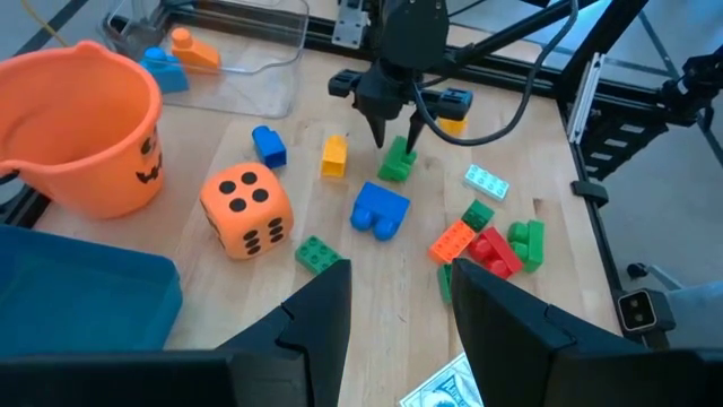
Q: Moving the green brick at pixel column 314, row 254 toward the blue bin at pixel column 92, row 294: is that a move to the left or to the right in this view?
A: Left.
Q: Going from the blue brick at pixel column 380, row 204 to the blue bin at pixel column 92, row 294, what are the camera-frame left/right, up/down and forward/back distances? [centimetres]
A: 31 centimetres to the left; 10 centimetres down; 8 centimetres back.
Q: Determine whether a 20 centimetres forward translation of the gripper moves the fingertips beyond the point level with the green brick at pixel column 314, row 254. Answer yes or no.
A: No.
